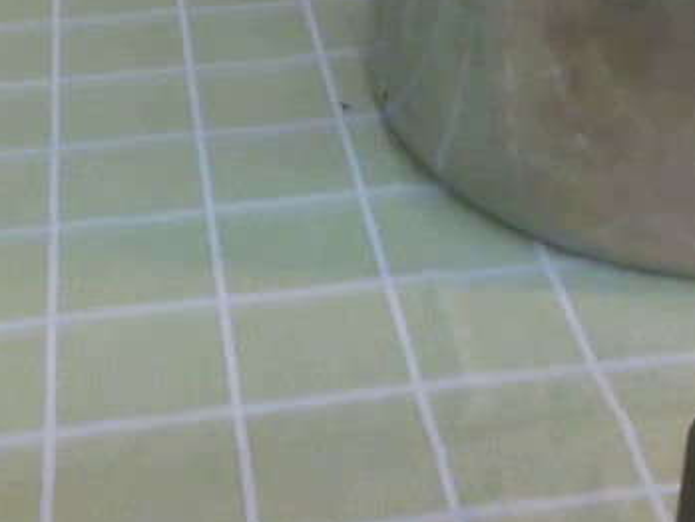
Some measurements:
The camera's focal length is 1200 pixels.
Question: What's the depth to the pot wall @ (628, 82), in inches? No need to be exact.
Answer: Approximately 13 inches.

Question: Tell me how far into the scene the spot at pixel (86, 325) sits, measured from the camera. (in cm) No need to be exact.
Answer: About 37 centimetres from the camera.

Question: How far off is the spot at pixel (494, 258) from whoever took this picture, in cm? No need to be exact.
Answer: The depth is 39 centimetres.

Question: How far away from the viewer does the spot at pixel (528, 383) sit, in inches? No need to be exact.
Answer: The depth is 14 inches.

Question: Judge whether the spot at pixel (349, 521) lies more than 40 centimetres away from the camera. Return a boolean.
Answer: False

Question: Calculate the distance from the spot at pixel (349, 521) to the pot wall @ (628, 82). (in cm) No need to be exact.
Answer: Looks like 14 centimetres.

